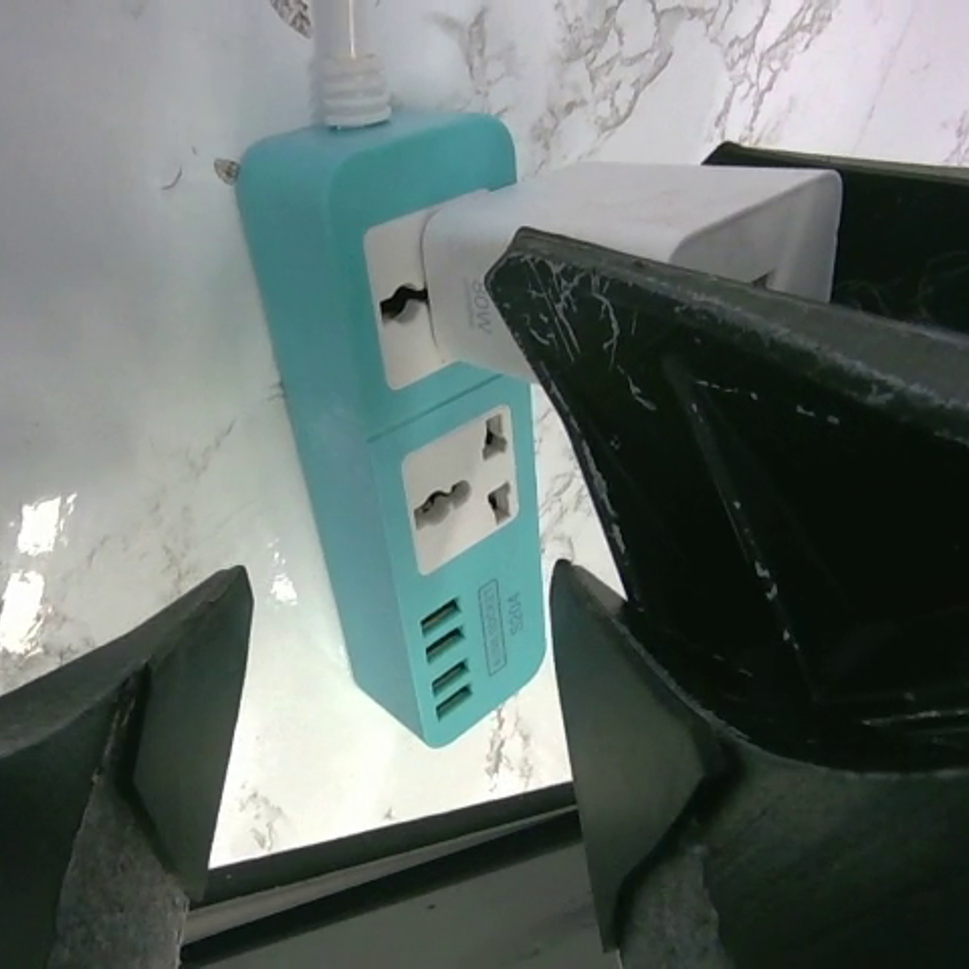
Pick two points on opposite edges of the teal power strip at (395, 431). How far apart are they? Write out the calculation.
True size ≈ 5.7 cm
Opposite edges: (296, 438), (531, 422)
Size in the image = √((531 - 296)² + (438 - 422)²) = 236 px
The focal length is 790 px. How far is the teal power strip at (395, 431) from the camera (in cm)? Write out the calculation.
Distance from the camera = focal length × true size / size in the image = 790 × 5.7 / 236 = 19.1 cm
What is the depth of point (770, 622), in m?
0.116
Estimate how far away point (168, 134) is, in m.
0.149
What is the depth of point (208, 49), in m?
0.148
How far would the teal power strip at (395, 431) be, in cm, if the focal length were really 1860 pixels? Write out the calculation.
Distance from the camera = focal length × true size / size in the image = 1860 × 5.7 / 236 = 44.9 cm
